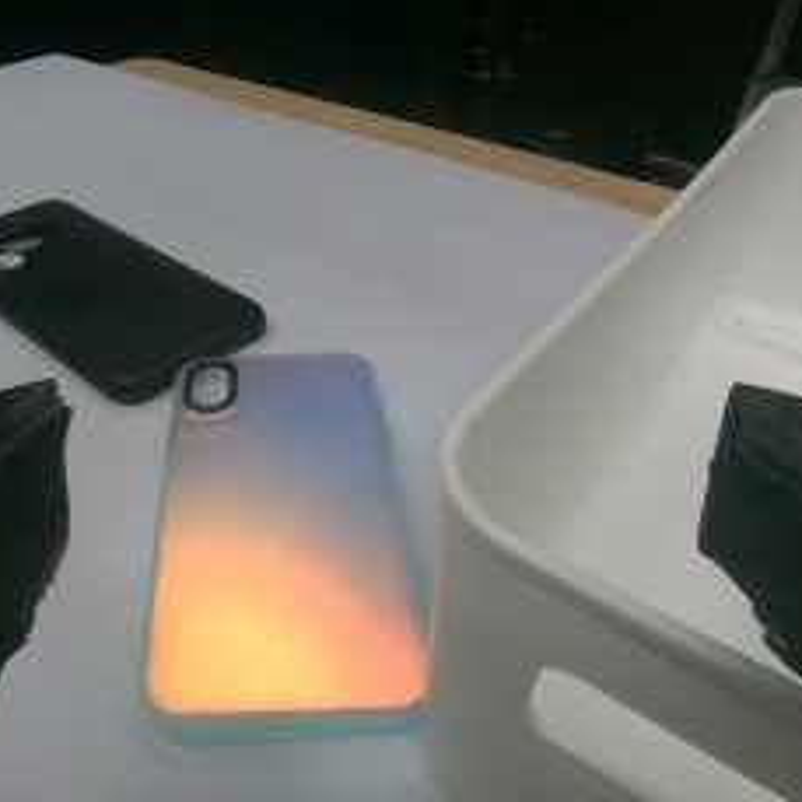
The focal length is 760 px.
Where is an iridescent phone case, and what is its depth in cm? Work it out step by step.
Position in the image: (288, 534)
Edge pixels: (159, 547), (404, 536)
Size in the image = sqrt((404 - 159)^2 + (547 - 536)^2) = 245 px
Real size: about 7.3 cm
Depth = focal length * real size / size in the image = 760 * 7.3 / 245 = 22.6 cm
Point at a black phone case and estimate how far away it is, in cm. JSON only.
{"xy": [92, 295], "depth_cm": 32.3}
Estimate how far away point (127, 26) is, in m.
1.509
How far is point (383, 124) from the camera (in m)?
0.590
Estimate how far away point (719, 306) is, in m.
0.315
